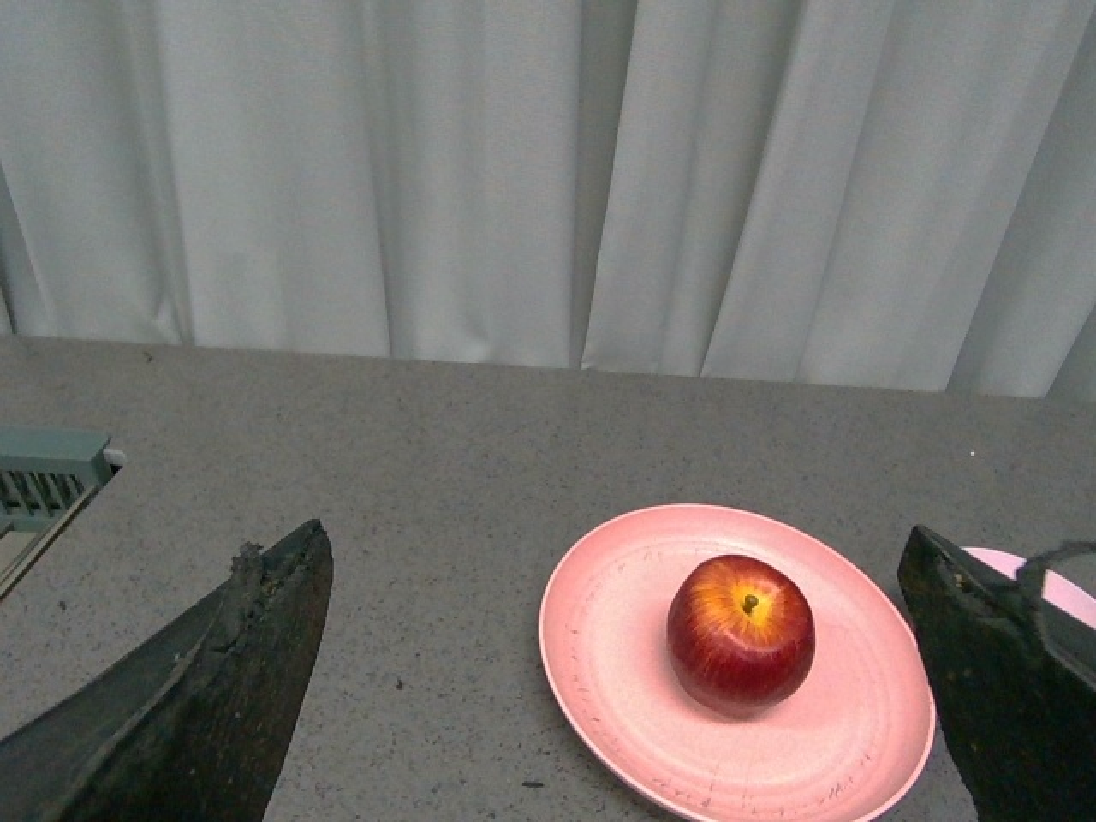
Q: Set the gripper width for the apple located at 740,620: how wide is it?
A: Approximately 0.076 m.
